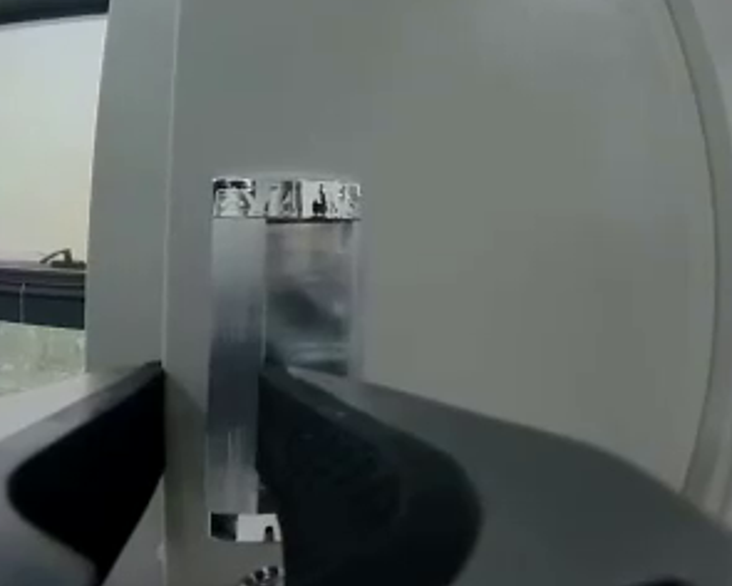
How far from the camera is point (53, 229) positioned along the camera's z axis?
761mm

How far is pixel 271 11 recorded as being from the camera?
0.318ft

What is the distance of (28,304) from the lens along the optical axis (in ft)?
2.052

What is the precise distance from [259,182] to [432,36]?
0.279 feet

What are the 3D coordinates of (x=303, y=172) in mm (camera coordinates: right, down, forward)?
(-17, -35, 108)

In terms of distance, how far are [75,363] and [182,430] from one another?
101.6cm

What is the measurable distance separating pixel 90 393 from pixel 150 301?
0.137 feet

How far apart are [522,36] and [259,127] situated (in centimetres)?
11.8

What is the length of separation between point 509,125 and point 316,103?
2.97 inches

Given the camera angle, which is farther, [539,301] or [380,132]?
[539,301]

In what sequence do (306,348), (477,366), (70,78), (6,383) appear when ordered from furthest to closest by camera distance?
(6,383) > (70,78) > (477,366) > (306,348)

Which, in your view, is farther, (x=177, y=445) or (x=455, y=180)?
(x=455, y=180)

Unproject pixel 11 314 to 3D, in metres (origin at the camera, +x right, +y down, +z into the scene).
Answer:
(-0.770, 0.106, 0.614)

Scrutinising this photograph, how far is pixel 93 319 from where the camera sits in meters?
0.104

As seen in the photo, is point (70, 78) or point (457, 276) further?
point (70, 78)

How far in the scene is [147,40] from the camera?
96 mm

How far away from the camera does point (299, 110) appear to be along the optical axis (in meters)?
0.105

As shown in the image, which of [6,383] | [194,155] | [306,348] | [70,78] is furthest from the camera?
[6,383]

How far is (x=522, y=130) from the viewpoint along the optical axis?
13.9 cm

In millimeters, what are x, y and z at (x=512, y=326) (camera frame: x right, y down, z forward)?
(53, 13, 147)

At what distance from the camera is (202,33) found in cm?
9.0

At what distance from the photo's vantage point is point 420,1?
11.8cm

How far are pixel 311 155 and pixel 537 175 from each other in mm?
89
